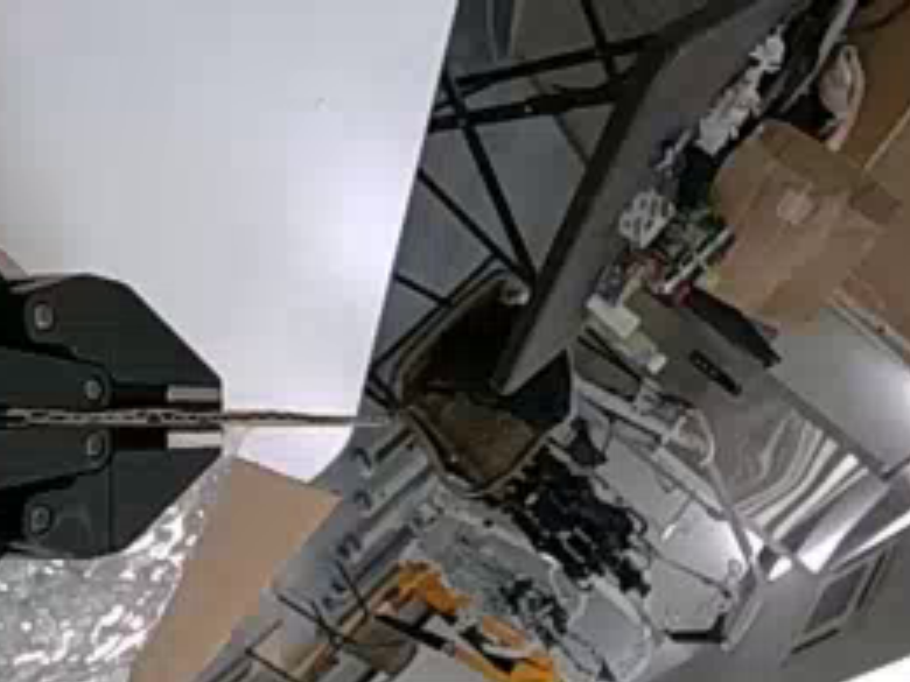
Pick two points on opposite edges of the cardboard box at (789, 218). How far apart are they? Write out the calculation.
Physical size: about 36.7 cm
Edge pixels: (728, 302), (836, 155)
Size in pixels = sqrt((836 - 728)^2 + (302 - 155)^2) = 182 px
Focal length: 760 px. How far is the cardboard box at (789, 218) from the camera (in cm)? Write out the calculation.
Distance = focal length * physical size / size in pixels = 760 * 36.7 / 182 = 153.3 cm
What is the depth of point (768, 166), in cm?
148.4
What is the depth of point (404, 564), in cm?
633.5
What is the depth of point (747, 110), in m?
1.251
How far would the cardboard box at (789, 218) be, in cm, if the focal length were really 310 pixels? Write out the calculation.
Distance = focal length * physical size / size in pixels = 310 * 36.7 / 182 = 62.5 cm
